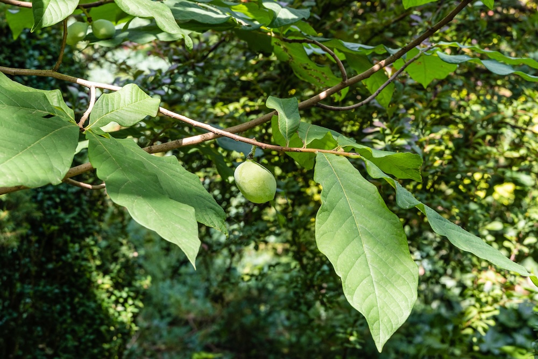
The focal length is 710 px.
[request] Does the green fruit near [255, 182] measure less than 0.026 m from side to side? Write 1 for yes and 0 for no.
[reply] 0
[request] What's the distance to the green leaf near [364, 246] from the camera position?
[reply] 792 mm
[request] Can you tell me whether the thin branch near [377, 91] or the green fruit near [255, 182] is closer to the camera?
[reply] The green fruit
